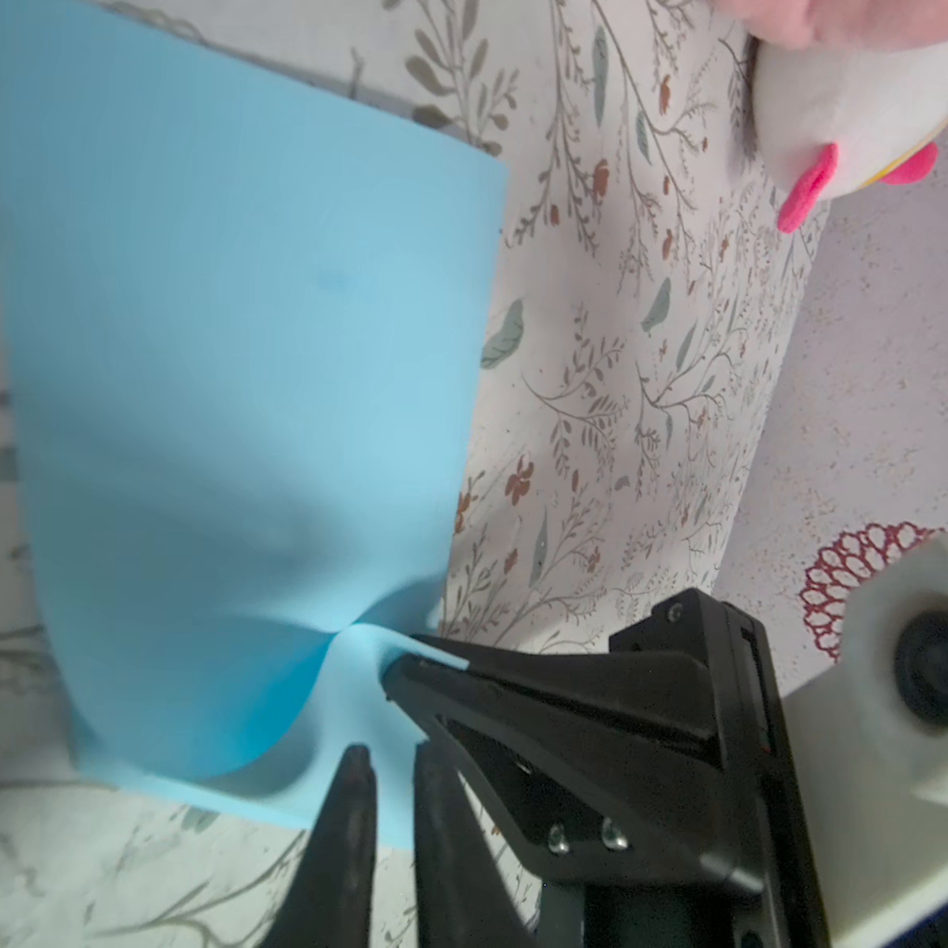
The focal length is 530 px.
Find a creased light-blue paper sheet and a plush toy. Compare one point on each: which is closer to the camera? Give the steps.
Creased light-blue paper sheet: pixel (247, 238), depth ≈ 8.6 cm
Plush toy: pixel (852, 113), depth ≈ 21.7 cm
Compare the depths: 8.6 < 21.7
Closer: creased light-blue paper sheet
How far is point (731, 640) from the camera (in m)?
0.15
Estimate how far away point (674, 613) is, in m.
0.16
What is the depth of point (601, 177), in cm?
17.0
